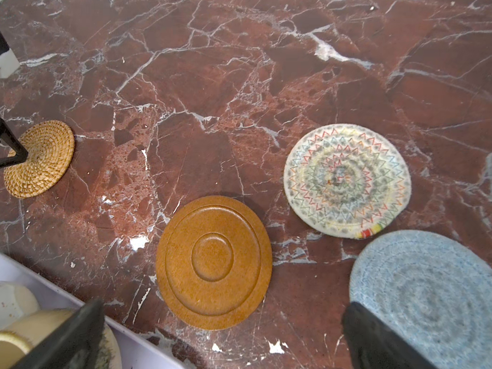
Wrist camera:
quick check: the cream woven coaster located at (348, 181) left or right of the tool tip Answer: right
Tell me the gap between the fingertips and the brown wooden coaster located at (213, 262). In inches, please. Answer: about 5.2 inches
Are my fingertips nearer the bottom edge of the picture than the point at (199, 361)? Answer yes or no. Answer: no
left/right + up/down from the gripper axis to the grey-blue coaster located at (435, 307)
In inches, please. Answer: 6.2 inches right, then 2.9 inches down
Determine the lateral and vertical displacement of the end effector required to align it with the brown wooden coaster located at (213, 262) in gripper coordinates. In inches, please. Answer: 0.3 inches left, then 3.2 inches down
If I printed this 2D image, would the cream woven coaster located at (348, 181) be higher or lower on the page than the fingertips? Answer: higher
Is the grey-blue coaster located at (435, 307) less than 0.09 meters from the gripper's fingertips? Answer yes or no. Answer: no
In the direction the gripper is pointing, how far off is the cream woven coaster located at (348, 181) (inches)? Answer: about 5.3 inches
